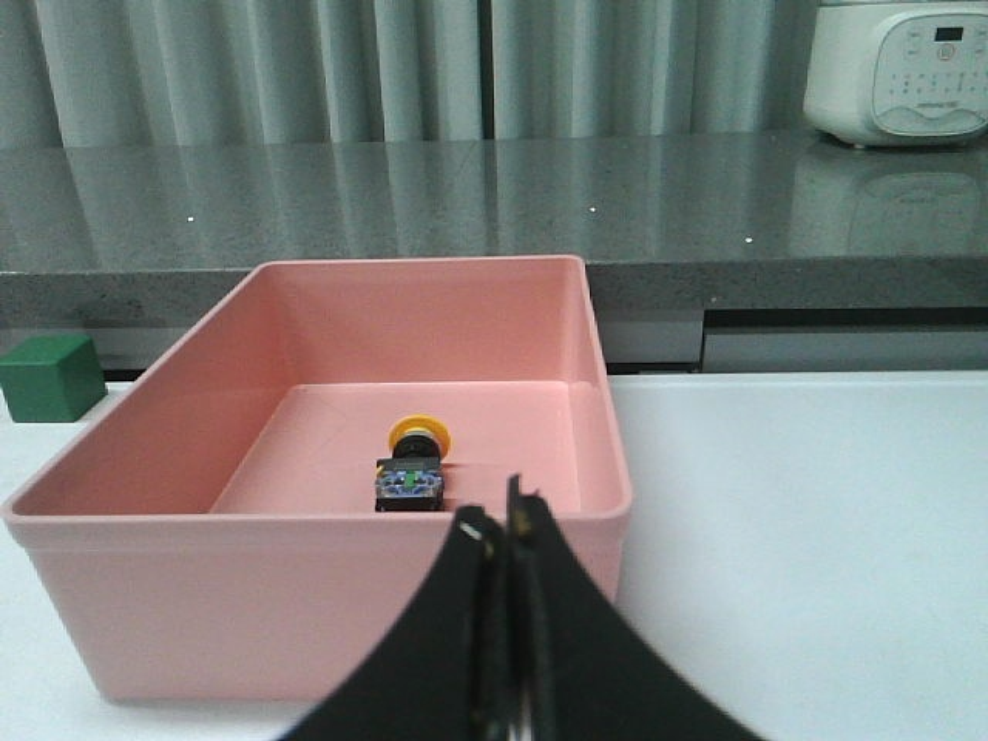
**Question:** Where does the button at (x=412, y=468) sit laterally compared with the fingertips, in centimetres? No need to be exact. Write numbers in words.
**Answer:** left five centimetres

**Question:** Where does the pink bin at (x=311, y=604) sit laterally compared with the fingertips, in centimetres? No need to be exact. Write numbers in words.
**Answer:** left seven centimetres

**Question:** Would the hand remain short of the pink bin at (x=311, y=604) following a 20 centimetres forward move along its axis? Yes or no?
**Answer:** no

